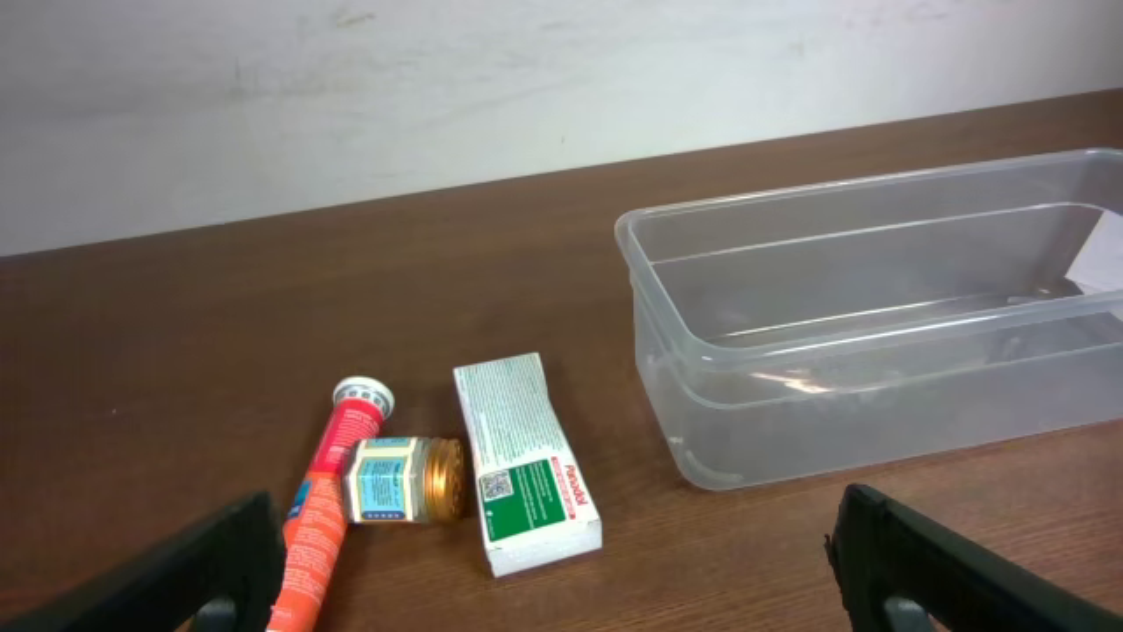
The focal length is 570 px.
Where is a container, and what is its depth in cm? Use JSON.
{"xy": [804, 323], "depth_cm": 37.9}
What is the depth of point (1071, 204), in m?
0.35
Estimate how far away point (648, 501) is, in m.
0.28
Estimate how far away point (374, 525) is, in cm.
28.2
